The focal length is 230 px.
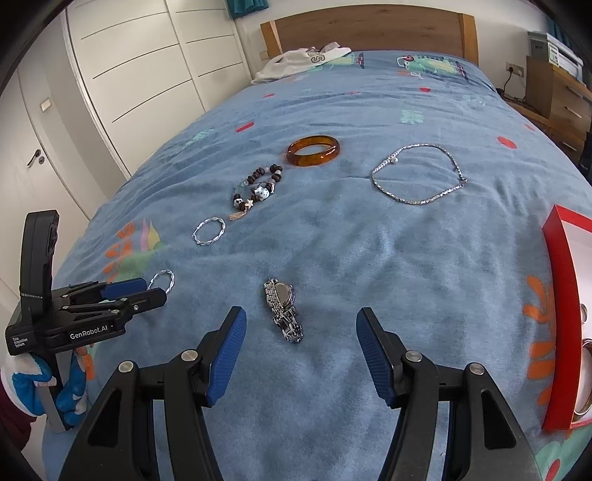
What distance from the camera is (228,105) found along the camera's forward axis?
765mm

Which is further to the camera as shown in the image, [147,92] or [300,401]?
[147,92]

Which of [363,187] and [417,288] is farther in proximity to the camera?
[363,187]

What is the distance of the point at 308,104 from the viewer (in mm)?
473

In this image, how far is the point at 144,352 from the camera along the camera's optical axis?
0.551ft

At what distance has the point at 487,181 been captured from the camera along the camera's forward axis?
0.656ft

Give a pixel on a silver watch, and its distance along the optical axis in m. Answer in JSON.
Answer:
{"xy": [283, 309], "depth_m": 0.169}

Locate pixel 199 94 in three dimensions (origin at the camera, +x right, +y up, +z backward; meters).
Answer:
(-0.678, 1.047, -1.135)

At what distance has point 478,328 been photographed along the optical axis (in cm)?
11.3

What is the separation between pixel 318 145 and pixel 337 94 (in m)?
0.357

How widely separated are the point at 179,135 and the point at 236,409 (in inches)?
33.51

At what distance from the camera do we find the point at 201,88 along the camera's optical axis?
113.7 cm

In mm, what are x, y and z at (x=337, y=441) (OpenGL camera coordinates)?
(22, -113, -100)

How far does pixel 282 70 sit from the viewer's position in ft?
3.356

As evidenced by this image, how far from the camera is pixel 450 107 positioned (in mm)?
380

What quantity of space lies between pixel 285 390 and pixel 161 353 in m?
0.123

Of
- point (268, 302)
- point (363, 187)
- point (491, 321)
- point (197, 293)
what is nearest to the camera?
point (491, 321)

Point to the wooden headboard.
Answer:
[370,29]

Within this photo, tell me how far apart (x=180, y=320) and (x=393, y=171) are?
0.271 meters

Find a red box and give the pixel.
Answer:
[562, 322]

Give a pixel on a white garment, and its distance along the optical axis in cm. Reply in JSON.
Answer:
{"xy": [299, 62], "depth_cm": 98.2}
